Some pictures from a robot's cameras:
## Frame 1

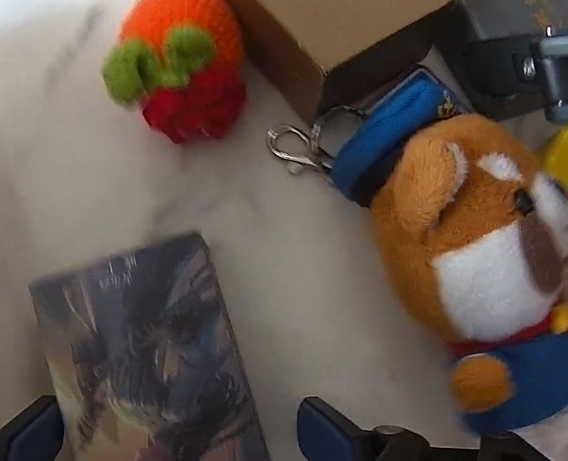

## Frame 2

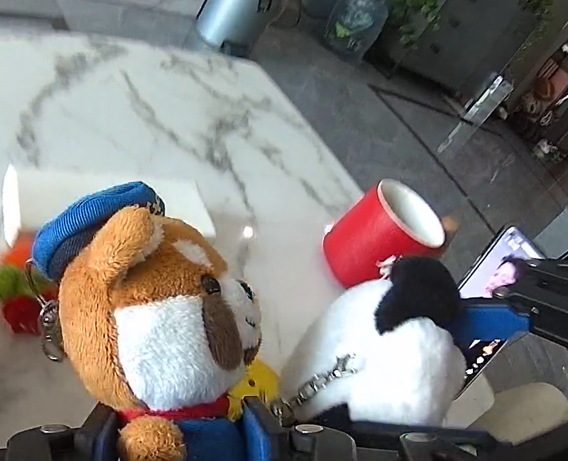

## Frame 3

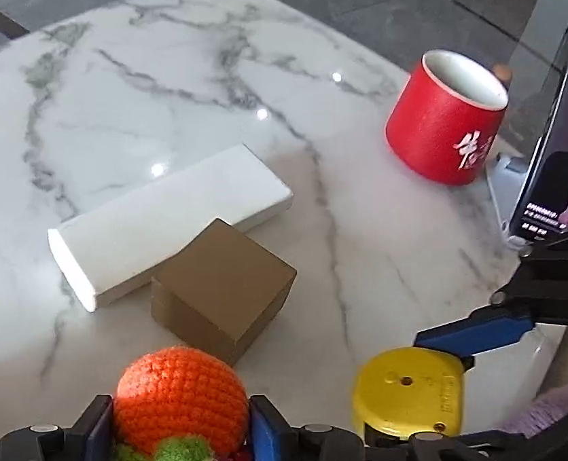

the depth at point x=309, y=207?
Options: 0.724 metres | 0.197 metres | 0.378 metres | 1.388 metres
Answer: 0.378 metres
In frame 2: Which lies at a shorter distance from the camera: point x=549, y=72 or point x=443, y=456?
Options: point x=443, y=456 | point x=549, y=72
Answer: point x=443, y=456
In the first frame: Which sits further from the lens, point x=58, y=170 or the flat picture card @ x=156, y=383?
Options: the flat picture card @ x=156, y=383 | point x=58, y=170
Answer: point x=58, y=170
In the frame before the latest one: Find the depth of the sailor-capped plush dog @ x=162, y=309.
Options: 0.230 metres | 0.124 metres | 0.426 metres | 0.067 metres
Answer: 0.124 metres
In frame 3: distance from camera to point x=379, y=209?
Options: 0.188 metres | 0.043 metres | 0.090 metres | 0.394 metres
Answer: 0.394 metres
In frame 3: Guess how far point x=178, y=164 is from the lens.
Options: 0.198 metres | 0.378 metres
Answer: 0.378 metres
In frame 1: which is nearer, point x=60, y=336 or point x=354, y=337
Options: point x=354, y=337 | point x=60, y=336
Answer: point x=60, y=336
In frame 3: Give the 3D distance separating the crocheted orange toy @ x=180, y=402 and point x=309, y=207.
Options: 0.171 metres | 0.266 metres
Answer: 0.266 metres
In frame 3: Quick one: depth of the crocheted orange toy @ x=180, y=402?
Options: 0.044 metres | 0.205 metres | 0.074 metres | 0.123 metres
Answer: 0.123 metres
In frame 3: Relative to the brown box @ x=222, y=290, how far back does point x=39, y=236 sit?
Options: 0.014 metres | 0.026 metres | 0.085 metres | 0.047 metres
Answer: 0.047 metres
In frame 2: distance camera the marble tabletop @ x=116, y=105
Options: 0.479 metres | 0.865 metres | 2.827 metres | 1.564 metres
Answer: 0.479 metres
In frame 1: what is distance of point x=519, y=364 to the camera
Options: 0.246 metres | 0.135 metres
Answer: 0.135 metres
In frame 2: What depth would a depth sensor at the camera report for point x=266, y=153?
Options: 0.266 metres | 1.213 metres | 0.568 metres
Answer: 0.568 metres
